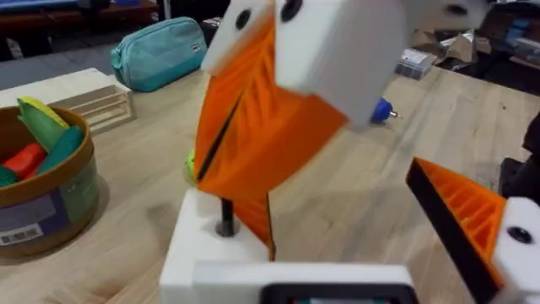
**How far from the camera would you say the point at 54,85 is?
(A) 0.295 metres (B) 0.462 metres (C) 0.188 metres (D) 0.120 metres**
(B)

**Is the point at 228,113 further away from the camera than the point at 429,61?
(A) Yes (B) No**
(B)

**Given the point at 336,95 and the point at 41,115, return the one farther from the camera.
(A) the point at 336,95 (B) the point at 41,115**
(B)

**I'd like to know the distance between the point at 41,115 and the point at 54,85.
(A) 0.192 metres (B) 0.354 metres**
(A)

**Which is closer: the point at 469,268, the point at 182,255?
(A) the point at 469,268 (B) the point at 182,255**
(A)

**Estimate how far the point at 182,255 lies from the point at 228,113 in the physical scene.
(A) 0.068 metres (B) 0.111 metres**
(A)

